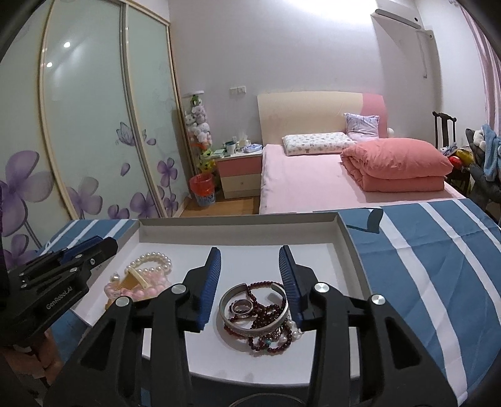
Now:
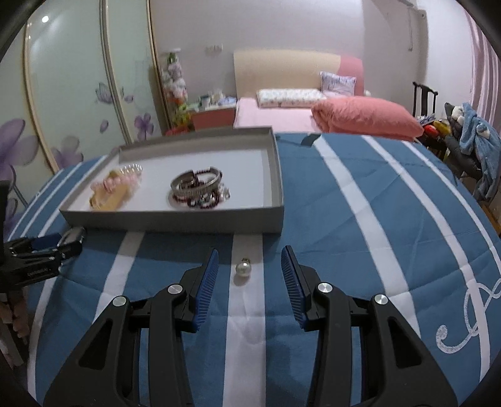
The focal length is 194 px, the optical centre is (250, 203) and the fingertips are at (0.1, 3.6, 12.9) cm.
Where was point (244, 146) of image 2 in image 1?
[303, 237]
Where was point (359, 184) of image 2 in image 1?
[435, 284]
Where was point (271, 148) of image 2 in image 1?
[340, 244]
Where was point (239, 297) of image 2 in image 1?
out of view
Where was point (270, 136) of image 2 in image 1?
[335, 226]
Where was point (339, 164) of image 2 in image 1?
[413, 258]
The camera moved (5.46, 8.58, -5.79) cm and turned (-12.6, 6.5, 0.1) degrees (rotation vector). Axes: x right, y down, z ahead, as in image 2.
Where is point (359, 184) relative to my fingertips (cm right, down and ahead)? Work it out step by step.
In image 1: (435, 284)
Lens distortion: too large to triangulate
Depth ≈ 23.3 cm
Right of the camera ≈ 14.8 cm
Down from the camera ≈ -2.6 cm
From the fingertips = (right, down, depth) - fingertips = (14.8, -2.6, 23.3) - (0.1, 3.6, 12.9) = (14.7, -6.2, 10.4) cm
If I closed now, would that point be between the fingertips? no
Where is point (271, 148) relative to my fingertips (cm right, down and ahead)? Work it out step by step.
In image 1: (340, 244)
Lens distortion: too large to triangulate
Depth ≈ 29.9 cm
Right of the camera ≈ 3.3 cm
Down from the camera ≈ -8.7 cm
From the fingertips = (right, down, depth) - fingertips = (3.3, -8.7, 29.9) - (0.1, 3.6, 12.9) = (3.2, -12.3, 17.0) cm
If I closed now, would that point be between the fingertips? no
